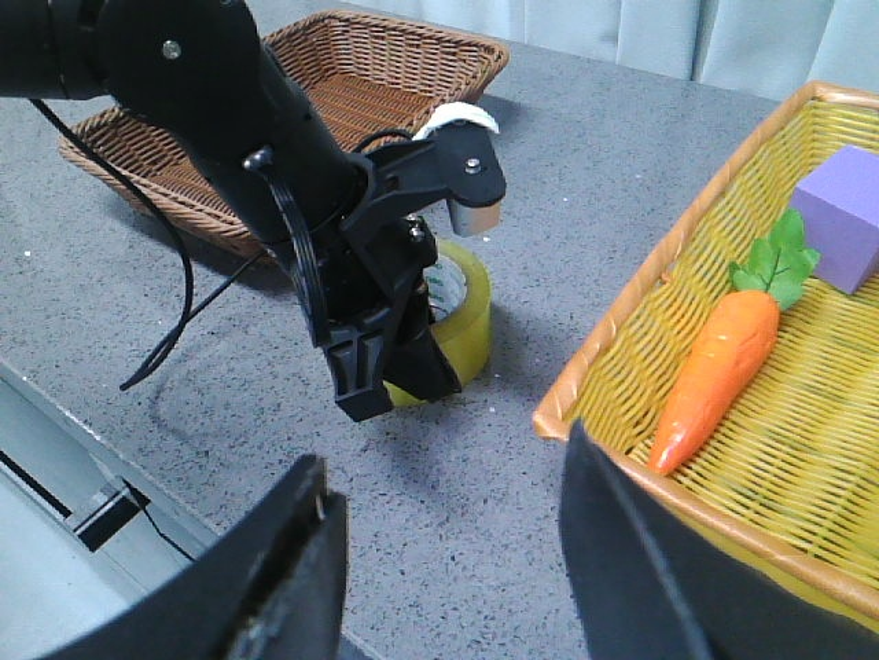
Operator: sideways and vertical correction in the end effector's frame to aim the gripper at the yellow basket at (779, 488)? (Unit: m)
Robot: Right 0.172 m, down 0.136 m.
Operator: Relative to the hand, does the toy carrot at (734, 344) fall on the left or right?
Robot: Right.
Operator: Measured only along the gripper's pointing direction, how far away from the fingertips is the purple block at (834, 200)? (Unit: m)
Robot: 0.318 m.
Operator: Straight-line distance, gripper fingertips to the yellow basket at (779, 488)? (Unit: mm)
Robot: 297 mm.
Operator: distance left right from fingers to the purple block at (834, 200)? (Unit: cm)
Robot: Right 23.8 cm.
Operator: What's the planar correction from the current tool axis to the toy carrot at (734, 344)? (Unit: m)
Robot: Right 0.161 m, down 0.078 m.
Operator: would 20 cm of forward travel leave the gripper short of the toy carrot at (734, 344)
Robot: Yes.
